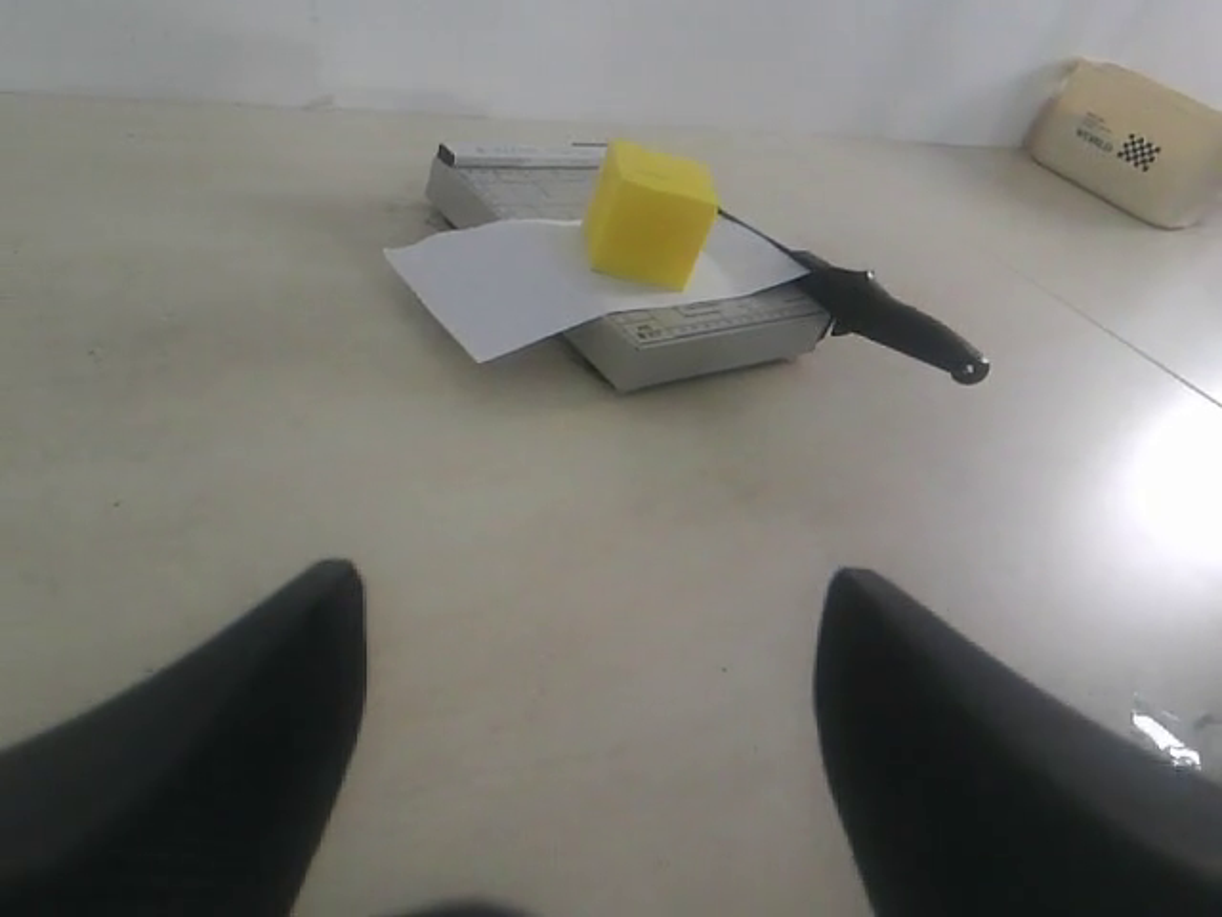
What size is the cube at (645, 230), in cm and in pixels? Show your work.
True size ≈ 8.0 cm
Edges: (631, 279), (668, 154)
Size in the image = √((668 − 631)² + (279 − 154)²) = 130 px
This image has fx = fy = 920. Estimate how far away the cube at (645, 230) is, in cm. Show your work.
Distance = focal length × true size ÷ size in the image = 920 × 8.0 ÷ 130 = 56.6 cm
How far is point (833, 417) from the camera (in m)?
0.578
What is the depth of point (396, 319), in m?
0.512
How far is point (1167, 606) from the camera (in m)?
0.527
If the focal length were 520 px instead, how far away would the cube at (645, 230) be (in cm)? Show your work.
Distance = focal length × true size ÷ size in the image = 520 × 8.0 ÷ 130 = 32.0 cm
